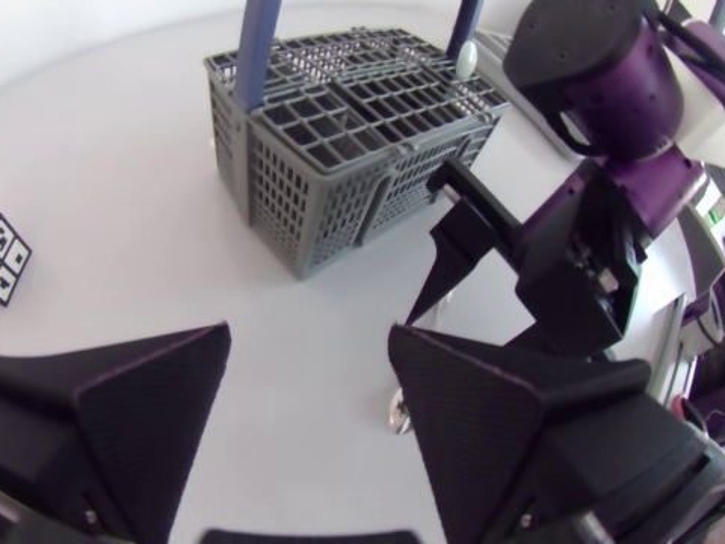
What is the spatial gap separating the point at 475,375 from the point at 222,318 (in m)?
0.207

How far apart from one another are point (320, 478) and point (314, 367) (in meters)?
0.079

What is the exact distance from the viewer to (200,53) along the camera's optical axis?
38.7 cm

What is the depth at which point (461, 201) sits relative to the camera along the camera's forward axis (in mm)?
173

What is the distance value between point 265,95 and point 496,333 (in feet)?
0.853

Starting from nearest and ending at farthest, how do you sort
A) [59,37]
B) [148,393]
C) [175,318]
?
[148,393]
[175,318]
[59,37]

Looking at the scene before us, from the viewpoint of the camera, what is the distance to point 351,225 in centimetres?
23.8

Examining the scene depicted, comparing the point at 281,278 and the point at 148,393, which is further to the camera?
the point at 281,278

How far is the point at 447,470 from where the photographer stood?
0.238 feet

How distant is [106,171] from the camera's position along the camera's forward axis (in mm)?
258

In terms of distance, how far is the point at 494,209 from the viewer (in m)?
0.170

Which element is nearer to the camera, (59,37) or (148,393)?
(148,393)

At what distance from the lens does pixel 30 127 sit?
253 millimetres

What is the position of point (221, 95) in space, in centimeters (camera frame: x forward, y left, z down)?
(19.8, 9.4, -12.1)

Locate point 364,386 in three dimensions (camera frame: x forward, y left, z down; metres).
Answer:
(0.236, -0.003, 0.081)

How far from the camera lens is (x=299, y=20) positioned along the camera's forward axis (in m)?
0.505

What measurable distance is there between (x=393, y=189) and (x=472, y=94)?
0.369 feet

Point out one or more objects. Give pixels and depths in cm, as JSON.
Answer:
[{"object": "grey basket", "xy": [308, 204], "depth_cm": 18.2}]
